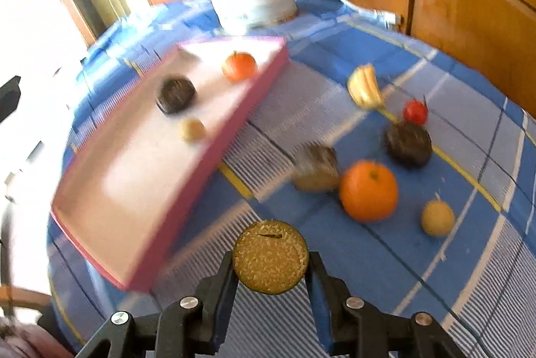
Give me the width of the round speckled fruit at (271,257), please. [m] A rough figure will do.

0.03 meters

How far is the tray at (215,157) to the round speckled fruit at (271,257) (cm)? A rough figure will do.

11 centimeters

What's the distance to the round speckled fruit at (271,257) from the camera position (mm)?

102 millimeters

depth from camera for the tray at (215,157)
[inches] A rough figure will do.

7 inches

